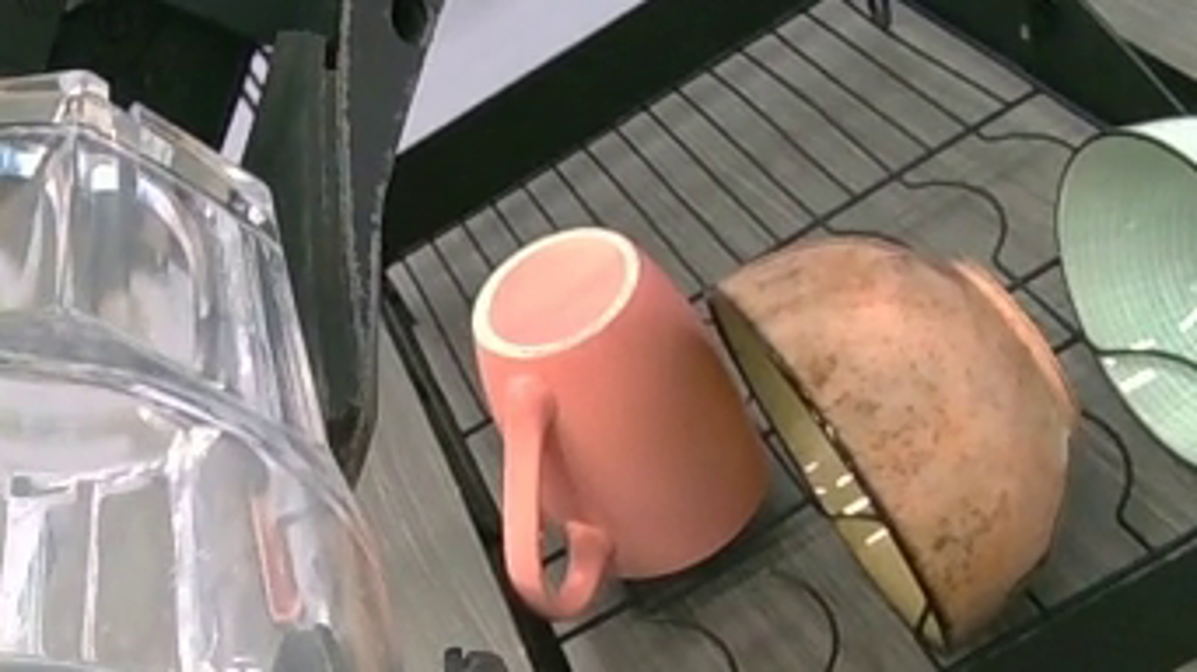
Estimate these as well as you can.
Prompt: Before the grasp: does the pink mug at (x=631, y=449) fit within a 4 centimeters grip aperture?
Response: no

Prompt: Which is closest to the camera between the brown bowl and the pink mug at (x=631, y=449)?
Response: the brown bowl

Prompt: Find the distance between the brown bowl at (x=911, y=393) and the pink mug at (x=631, y=449).
Response: 11 centimeters

Prompt: Give an estimate of the overall length of the pink mug at (x=631, y=449).
Response: 12 centimeters

